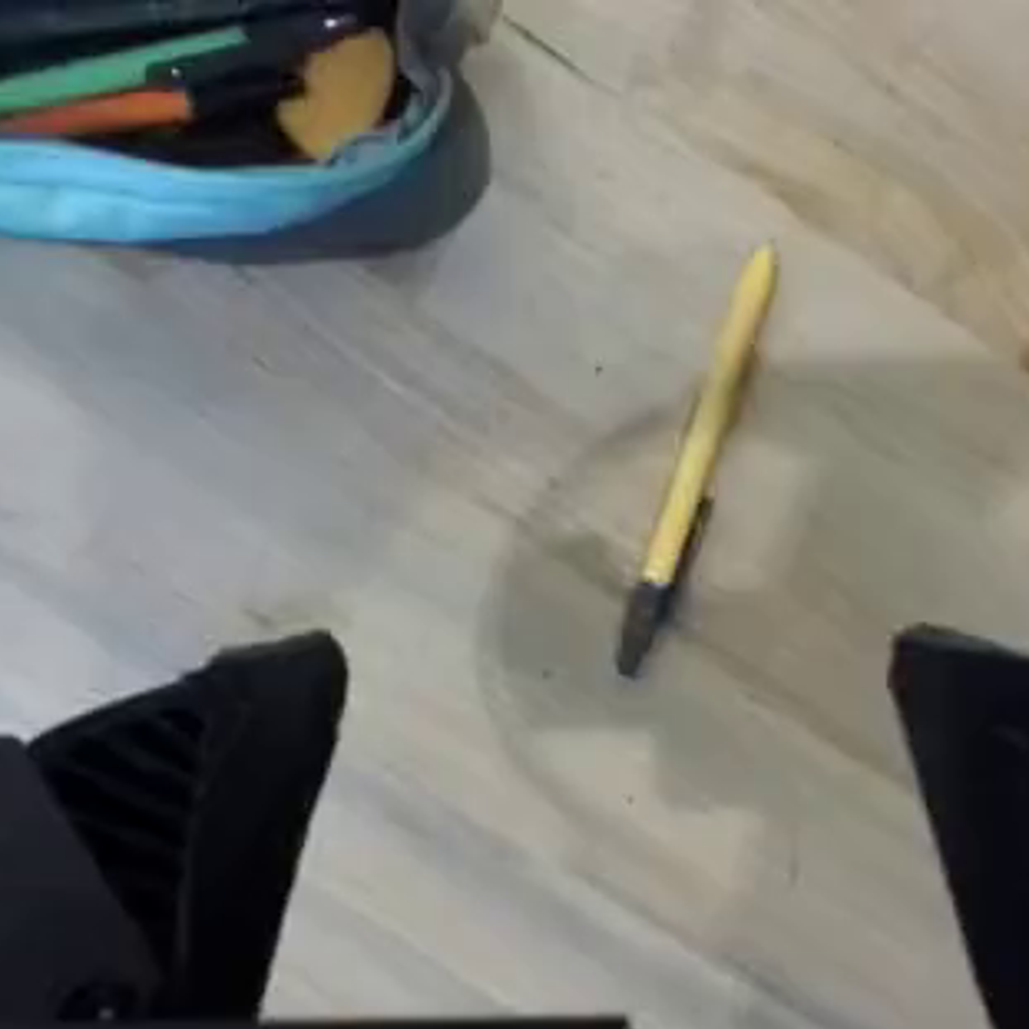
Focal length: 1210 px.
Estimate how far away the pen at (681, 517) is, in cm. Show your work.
Physical span ≈ 14.8 cm
Endpoints: (629, 677), (770, 246)
Span in pixels = √((770 − 629)² + (677 − 246)²) = 453 px
Depth = focal length × physical span / span in pixels = 1210 × 14.8 / 453 = 39.5 cm
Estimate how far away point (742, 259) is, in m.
0.39
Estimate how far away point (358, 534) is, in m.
0.41
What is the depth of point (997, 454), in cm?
39.4
